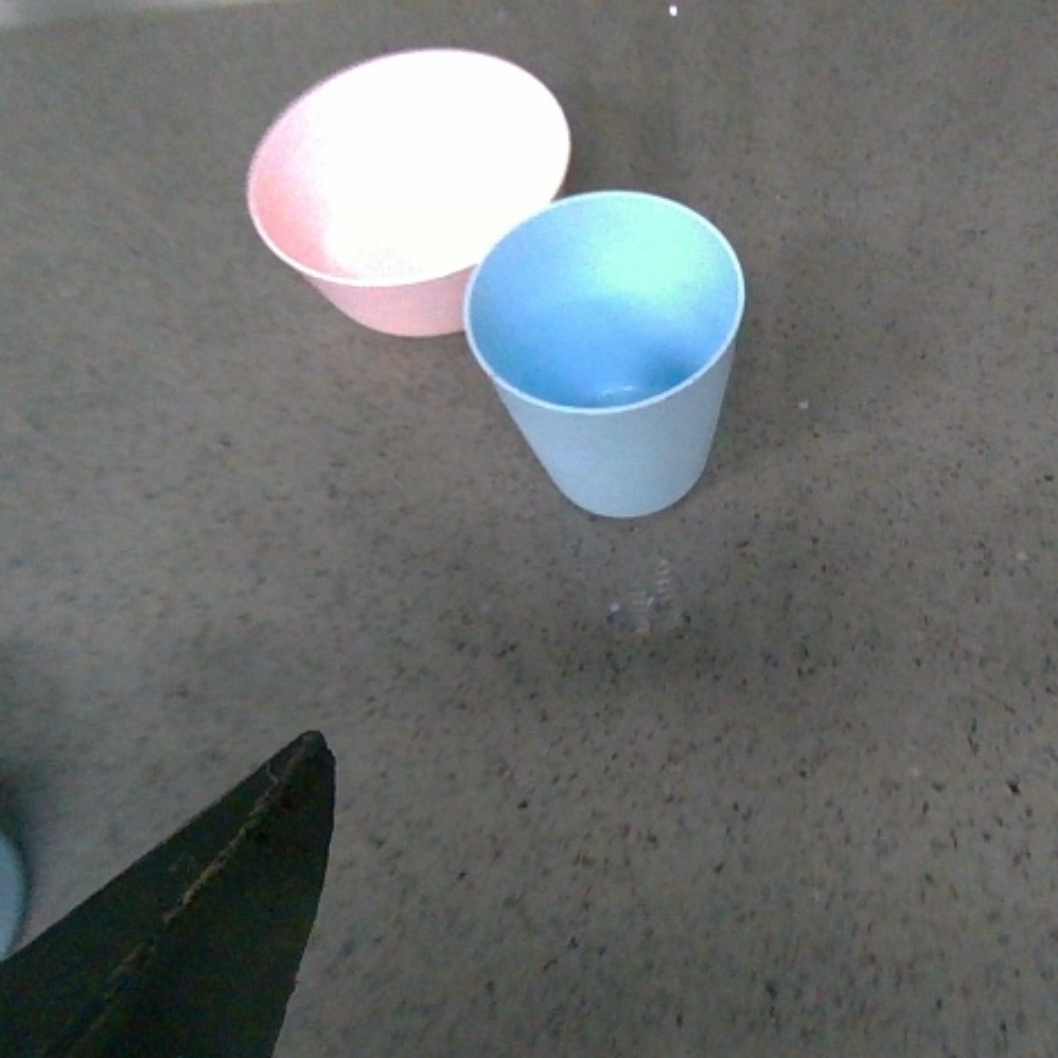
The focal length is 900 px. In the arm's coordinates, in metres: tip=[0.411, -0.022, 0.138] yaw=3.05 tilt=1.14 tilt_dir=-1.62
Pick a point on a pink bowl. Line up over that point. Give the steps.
Pink bowl: pixel (407, 190)
Spot straight below the gripper: (714, 999)
Offset right in the image ~ -0.114 m
Offset up in the image ~ 0.302 m
Image right, in the arm's axes = (cos(yaw), sin(yaw)) = (cos(3.05), sin(3.05)) = (-0.996, 0.091)
Image up, in the arm's axes = (-sin(yaw), cos(yaw)) = (-0.091, -0.996)
Move = offset right * image right + offset up * image up = -0.114 * (-0.996, 0.091) + 0.302 * (-0.091, -0.996) = (0.086, -0.311) m
New position = tip + move = (0.411, -0.022) + (0.086, -0.311) = (0.497, -0.333) m
Distance to move = sqrt(0.086**2 + (-0.311)**2) = 0.323 m
Already lined up (within 0.02 m)? 0.323 >= 0.02, so no
